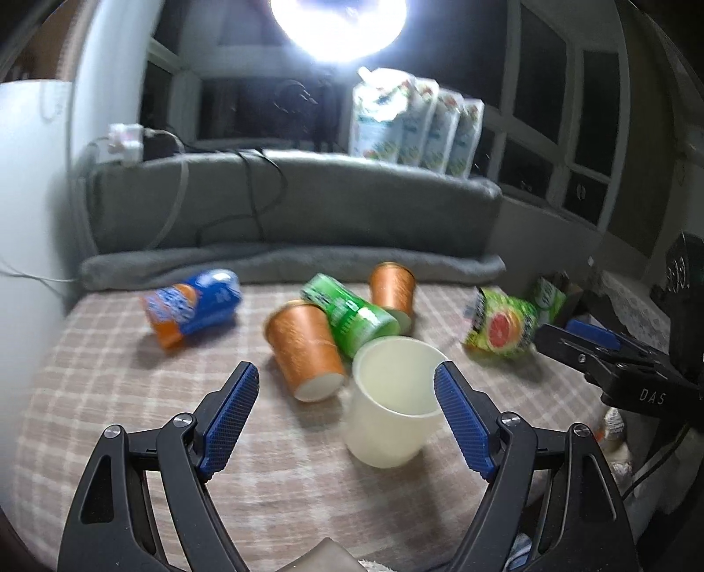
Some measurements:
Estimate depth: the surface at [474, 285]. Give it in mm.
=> roughly 517 millimeters
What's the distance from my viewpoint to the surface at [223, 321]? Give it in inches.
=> roughly 13.0 inches
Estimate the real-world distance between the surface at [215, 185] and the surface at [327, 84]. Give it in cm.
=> roughly 28.6 centimeters
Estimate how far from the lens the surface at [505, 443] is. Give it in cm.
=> roughly 6.4 centimeters
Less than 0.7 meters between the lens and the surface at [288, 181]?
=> yes
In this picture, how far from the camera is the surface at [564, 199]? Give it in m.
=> roughly 1.426 meters
